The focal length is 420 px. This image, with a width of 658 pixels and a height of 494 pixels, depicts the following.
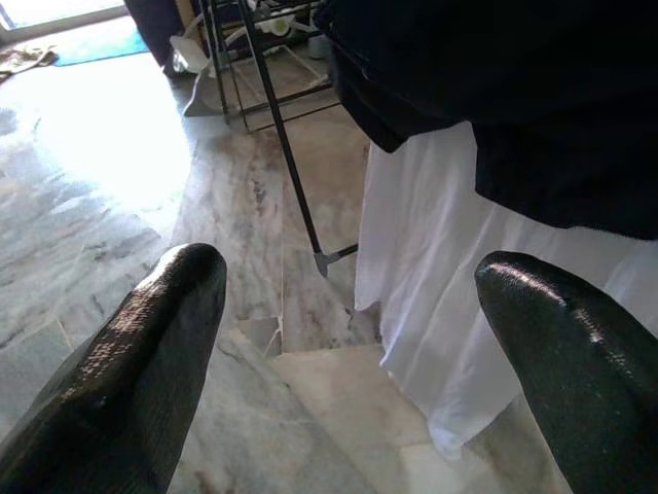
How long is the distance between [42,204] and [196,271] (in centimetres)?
146.7

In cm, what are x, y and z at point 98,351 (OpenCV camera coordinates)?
(-3.4, 1.5, 6.0)

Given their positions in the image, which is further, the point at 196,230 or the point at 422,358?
the point at 196,230

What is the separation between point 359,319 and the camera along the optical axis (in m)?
0.923

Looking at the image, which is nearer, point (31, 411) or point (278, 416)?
point (31, 411)

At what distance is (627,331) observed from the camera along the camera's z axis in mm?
64

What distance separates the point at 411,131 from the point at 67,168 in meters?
1.399

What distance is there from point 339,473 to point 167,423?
74.9cm

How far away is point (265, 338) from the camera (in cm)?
90.7

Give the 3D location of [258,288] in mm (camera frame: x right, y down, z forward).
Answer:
(-177, 104, 997)

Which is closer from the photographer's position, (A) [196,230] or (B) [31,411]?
(B) [31,411]

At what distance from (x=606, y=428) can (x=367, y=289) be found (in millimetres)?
754

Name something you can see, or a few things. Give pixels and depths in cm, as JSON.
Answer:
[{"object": "soft white cloth", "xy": [432, 308], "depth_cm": 59.4}]

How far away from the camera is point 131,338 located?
0.205ft

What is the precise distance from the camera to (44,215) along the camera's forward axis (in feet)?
4.040

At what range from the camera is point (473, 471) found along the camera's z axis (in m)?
0.709

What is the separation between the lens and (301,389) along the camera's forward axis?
0.828 meters

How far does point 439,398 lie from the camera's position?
0.714 meters
